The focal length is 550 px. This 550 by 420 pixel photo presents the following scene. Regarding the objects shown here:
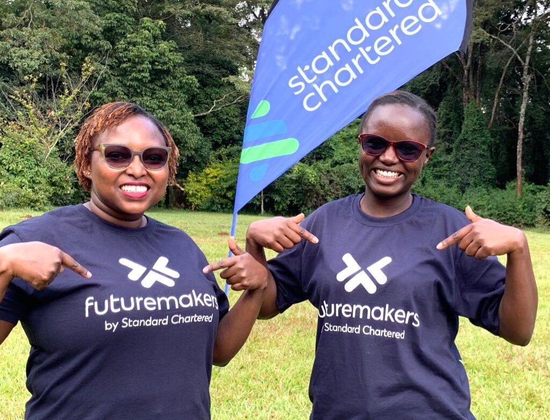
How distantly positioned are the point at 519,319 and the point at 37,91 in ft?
75.6

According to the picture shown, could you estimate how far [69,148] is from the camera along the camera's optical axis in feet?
70.2

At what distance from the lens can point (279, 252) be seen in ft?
6.32

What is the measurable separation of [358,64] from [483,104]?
2561 cm

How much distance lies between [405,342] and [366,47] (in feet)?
9.16

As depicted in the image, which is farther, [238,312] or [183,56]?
[183,56]

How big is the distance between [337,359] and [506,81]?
27.4 m

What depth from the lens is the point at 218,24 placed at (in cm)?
2616

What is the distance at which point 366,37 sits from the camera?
13.0 ft

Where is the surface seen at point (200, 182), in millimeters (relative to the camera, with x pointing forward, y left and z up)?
(25688, 3511, 1284)

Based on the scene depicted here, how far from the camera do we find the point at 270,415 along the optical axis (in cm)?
327

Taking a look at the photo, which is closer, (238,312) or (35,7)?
(238,312)

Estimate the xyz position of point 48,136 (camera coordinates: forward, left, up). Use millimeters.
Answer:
(20172, 8351, 2708)

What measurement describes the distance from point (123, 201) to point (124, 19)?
76.0 feet

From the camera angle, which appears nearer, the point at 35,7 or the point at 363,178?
the point at 363,178

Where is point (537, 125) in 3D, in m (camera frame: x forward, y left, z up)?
(25.42, -12.19, 3.91)

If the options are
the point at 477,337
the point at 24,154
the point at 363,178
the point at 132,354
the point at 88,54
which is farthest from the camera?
the point at 88,54

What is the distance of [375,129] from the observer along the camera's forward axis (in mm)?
1851

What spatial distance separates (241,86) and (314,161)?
5.72 m

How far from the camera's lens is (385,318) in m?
1.68

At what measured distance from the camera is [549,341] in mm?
4820

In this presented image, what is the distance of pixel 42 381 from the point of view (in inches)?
61.1

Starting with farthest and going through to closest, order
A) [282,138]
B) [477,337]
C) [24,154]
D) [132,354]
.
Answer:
[24,154] → [477,337] → [282,138] → [132,354]
